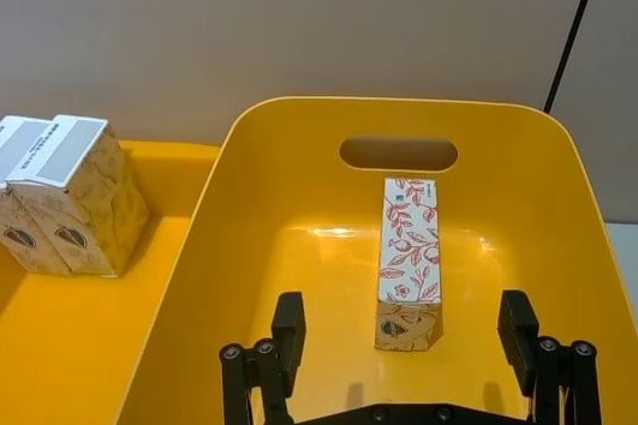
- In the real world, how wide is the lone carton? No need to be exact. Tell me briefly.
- Something like 36 mm.
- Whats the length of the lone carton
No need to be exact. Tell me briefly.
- close to 114 mm
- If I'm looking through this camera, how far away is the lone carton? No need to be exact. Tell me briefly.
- The depth is 291 mm.
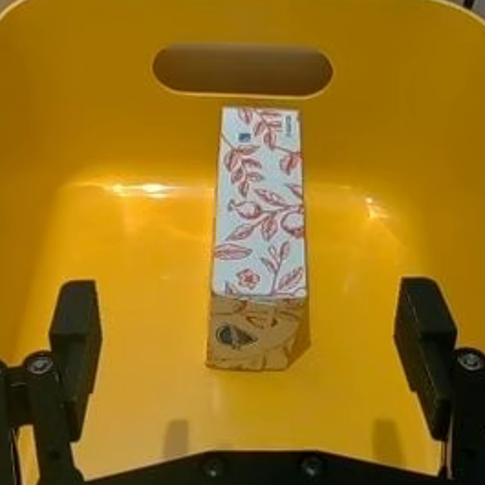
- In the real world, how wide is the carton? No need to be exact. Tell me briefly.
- Something like 36 mm.
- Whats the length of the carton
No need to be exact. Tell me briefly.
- close to 115 mm
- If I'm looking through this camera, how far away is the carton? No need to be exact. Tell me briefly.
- The depth is 280 mm.
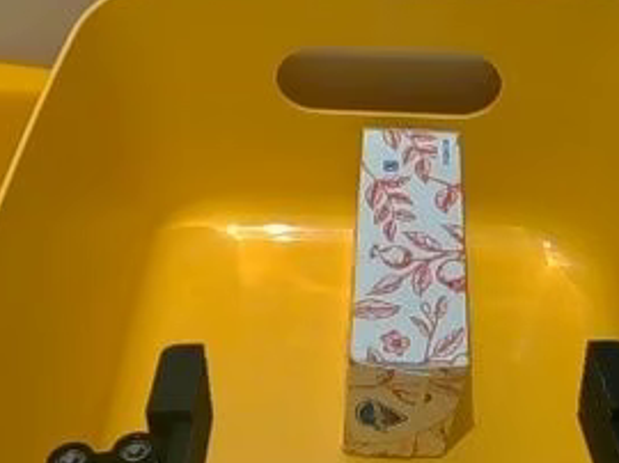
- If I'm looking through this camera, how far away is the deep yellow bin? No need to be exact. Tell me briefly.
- The depth is 331 mm.
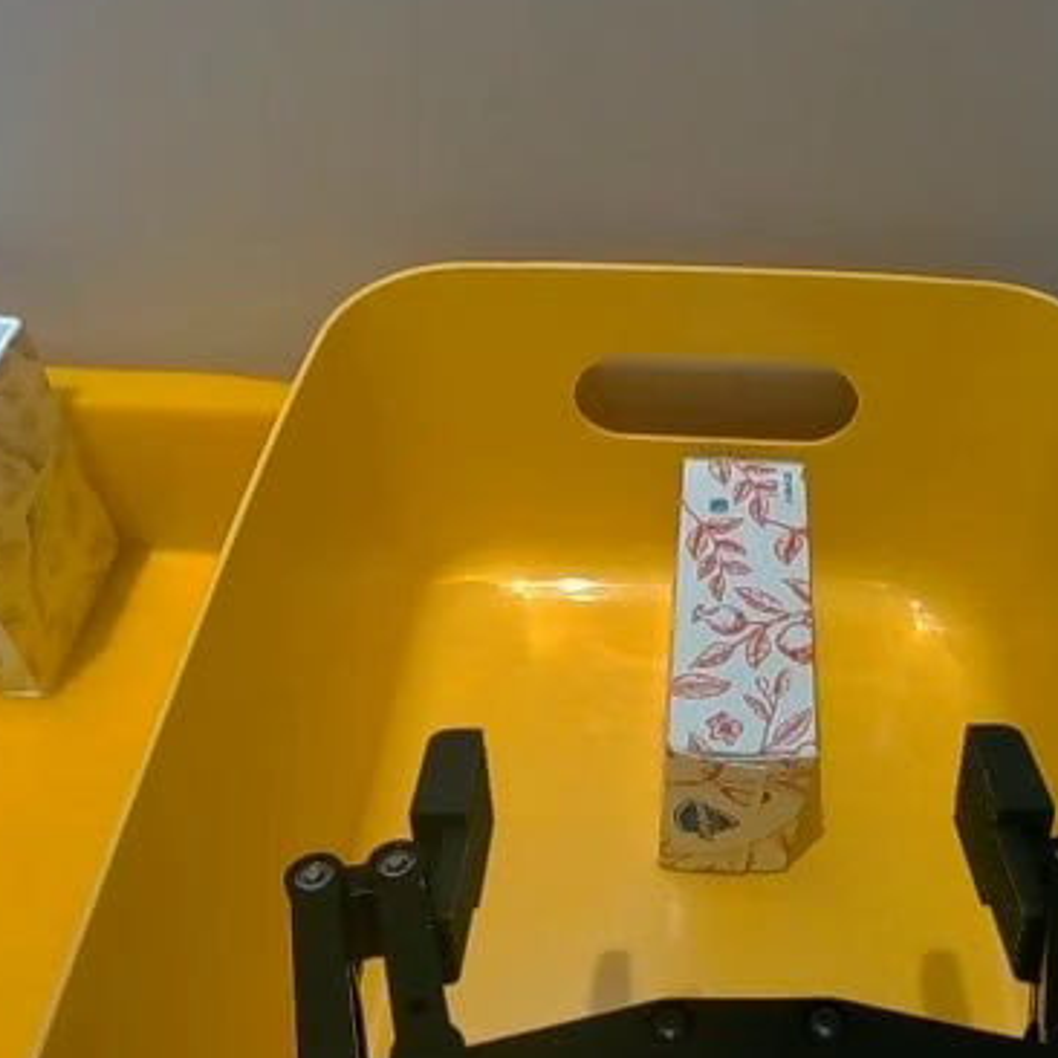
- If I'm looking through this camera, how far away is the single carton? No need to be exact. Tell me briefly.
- The depth is 284 mm.
